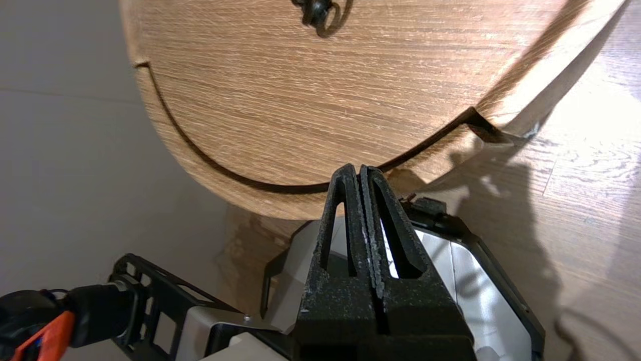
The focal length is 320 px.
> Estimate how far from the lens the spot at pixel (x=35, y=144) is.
0.648 metres
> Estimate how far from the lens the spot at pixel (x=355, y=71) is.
0.211 metres
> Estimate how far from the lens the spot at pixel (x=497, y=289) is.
0.516 metres
